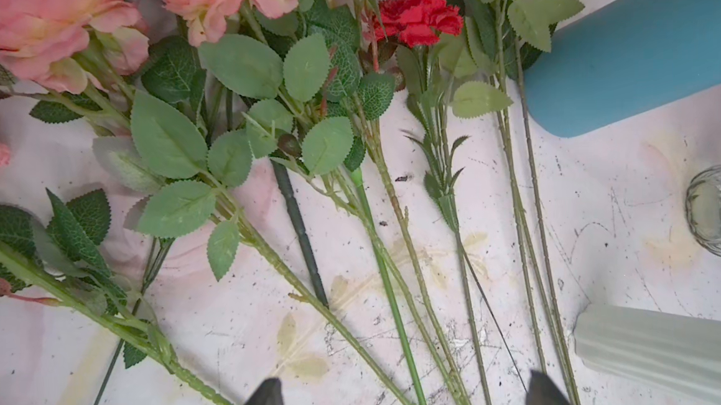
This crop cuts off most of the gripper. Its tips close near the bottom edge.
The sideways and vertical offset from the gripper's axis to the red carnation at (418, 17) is 1 centimetre to the right and 4 centimetres up.
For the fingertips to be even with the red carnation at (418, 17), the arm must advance 26 centimetres.
